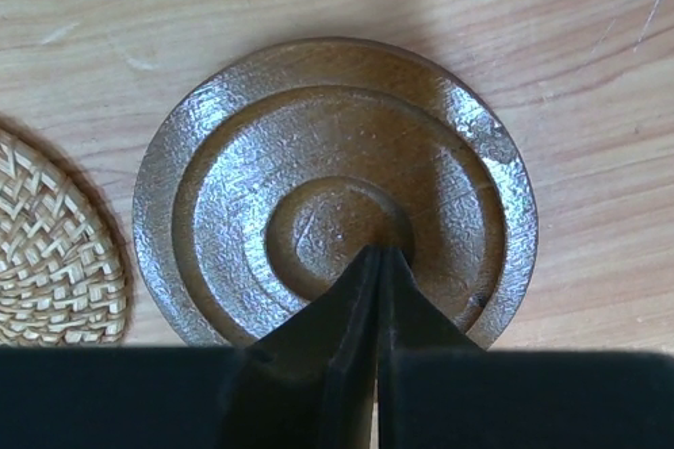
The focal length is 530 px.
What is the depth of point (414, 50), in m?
0.13
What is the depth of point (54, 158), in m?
0.14
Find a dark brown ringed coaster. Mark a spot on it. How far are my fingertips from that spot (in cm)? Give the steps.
Where the fingertips would meet: at (380, 261), depth ~ 14.9 cm
Dark brown ringed coaster: at (324, 148), depth ~ 13.8 cm
Ahead = object depth - fingertip depth = 13.8 - 14.9 = -1.1 cm
Right of the fingertips ~ -1.4 cm
Down from the fingertips ~ -3.1 cm
Total distance = sqrt(ahead**2 + right**2 + down**2) = sqrt((-1.1)**2 + (-1.4)**2 + (-3.1)**2) = 3.6 cm
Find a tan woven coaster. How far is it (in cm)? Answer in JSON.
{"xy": [48, 267], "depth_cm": 14.9}
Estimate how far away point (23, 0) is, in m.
0.13
